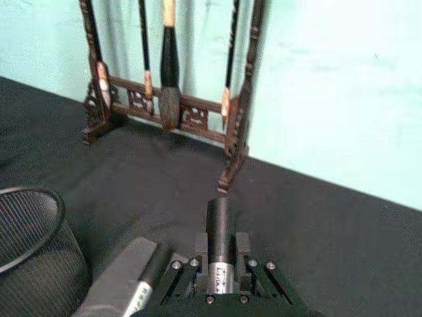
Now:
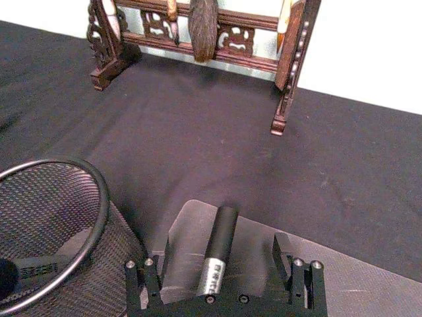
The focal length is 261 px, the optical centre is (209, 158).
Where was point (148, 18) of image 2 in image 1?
[132, 95]
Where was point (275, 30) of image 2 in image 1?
[221, 113]
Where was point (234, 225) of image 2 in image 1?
[167, 259]
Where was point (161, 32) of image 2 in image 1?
[141, 106]
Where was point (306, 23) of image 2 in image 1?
[241, 111]
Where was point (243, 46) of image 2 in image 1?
[200, 122]
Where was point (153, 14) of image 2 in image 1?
[136, 93]
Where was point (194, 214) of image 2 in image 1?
[138, 249]
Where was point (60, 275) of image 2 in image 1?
[15, 262]
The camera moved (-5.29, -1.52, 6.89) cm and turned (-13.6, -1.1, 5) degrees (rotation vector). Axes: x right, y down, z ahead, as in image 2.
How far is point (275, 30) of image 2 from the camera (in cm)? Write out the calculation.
Match in image 1: (221, 113)
Lens distortion: small
With the camera's turn undone = (221, 113) rotated by (13.6, 1.1, -5) degrees = (220, 44)
Parallax in x = 220 − 275 = -55 px
Pixels from centre = 220 − 209 = 11 px
Depth = (focal length × move right − pixels from centre × move ahead) ÷ parallax = (261 × (-5.29) − 11 × 6.89) ÷ (-55) = (-1380.69 − 75.79) ÷ (-55) = -1456.48 ÷ (-55) = 26.5 cm
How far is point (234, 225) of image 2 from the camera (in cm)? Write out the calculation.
Match in image 1: (167, 259)
Lens distortion: small
With the camera's turn undone = (167, 259) rotated by (13.6, 1.1, -5) degrees = (180, 195)
Parallax in x = 180 − 234 = -54 px
Pixels from centre = 180 − 209 = -29 px
Depth = (focal length × move right − pixels from centre × move ahead) ÷ parallax = (261 × (-5.29) − (-29) × 6.89) ÷ (-54) = (-1380.69 − (-199.81)) ÷ (-54) = -1180.88 ÷ (-54) = 21.9 cm
